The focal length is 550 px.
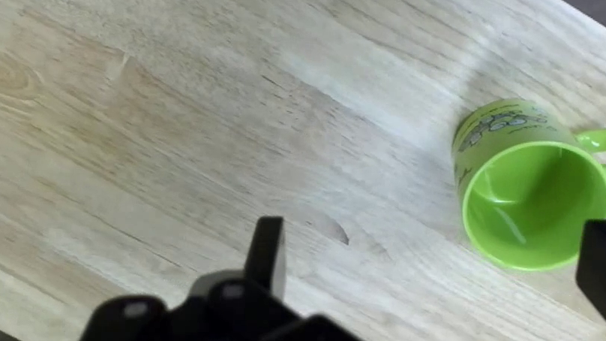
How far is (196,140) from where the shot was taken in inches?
17.43

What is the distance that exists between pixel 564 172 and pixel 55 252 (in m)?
0.433

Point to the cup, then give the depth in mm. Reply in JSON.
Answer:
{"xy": [535, 208], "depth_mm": 389}

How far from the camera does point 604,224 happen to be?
0.146m

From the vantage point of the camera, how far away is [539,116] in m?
0.343

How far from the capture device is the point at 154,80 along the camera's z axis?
1.411 feet

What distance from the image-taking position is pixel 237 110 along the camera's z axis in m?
0.427

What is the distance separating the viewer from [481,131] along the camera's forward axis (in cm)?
35.2

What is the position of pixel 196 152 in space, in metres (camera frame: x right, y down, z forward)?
(-0.085, -0.014, 0.447)

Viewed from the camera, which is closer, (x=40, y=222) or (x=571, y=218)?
(x=571, y=218)

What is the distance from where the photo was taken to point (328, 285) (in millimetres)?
473

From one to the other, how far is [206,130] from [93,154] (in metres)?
0.102

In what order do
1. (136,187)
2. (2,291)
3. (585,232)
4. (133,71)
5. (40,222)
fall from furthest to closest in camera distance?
(2,291) → (40,222) → (136,187) → (133,71) → (585,232)

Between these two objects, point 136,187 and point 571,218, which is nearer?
point 571,218

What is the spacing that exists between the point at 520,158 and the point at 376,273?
0.496 feet

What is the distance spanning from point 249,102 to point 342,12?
0.321ft

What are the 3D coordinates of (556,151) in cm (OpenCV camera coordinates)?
(18.2, -1.4, 38.8)

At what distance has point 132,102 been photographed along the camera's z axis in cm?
44.0
